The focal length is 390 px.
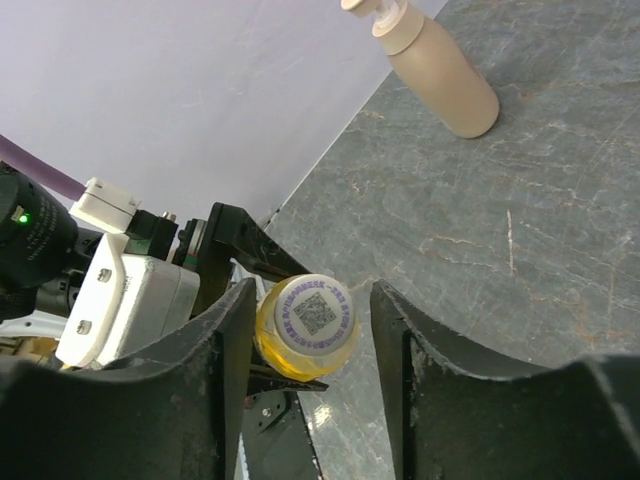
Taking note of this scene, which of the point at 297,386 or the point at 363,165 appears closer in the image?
the point at 297,386

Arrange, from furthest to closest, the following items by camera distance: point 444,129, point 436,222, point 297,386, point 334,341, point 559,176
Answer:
point 444,129 → point 436,222 → point 559,176 → point 297,386 → point 334,341

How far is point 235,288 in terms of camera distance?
13.4 centimetres

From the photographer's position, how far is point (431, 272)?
0.423 meters

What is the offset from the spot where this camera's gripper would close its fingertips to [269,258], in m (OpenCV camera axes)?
(-0.028, -0.007, 0.089)

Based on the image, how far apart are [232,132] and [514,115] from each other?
0.451 m

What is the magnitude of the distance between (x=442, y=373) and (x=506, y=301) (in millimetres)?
323

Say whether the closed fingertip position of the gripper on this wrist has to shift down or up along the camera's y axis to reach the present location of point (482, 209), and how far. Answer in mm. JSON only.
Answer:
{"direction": "up", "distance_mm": 51}

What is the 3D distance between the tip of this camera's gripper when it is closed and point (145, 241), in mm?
68

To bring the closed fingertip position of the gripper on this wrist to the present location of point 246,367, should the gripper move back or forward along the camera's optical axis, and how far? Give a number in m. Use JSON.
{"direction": "back", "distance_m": 0.027}

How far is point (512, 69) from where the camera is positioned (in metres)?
0.446

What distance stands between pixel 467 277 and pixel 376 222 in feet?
0.520

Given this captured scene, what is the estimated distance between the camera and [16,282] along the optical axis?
7.52 inches

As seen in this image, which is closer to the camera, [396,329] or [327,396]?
[396,329]

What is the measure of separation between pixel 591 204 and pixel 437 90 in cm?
17.8

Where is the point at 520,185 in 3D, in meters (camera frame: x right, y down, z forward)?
(0.200, -0.055, 0.384)

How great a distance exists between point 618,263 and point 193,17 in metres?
0.602

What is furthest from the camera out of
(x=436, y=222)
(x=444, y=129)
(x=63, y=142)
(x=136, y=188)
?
(x=136, y=188)

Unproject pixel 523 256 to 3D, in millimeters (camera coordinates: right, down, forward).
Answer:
(187, 14, 355)

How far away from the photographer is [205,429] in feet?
0.257

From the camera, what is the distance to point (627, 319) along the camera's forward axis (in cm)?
28.2

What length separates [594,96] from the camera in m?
0.363

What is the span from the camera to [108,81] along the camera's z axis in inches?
22.95

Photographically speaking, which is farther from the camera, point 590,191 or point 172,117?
point 172,117

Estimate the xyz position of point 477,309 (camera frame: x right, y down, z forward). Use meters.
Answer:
(0.150, 0.064, 0.369)

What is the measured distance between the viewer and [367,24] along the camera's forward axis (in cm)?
64.3

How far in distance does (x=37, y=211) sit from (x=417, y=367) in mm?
185
